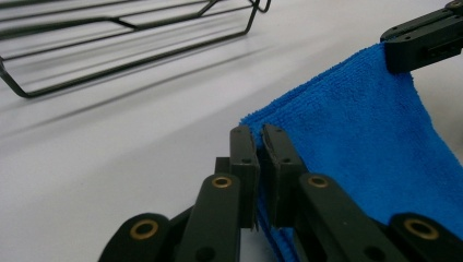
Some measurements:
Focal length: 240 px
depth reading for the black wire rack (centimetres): 18.6
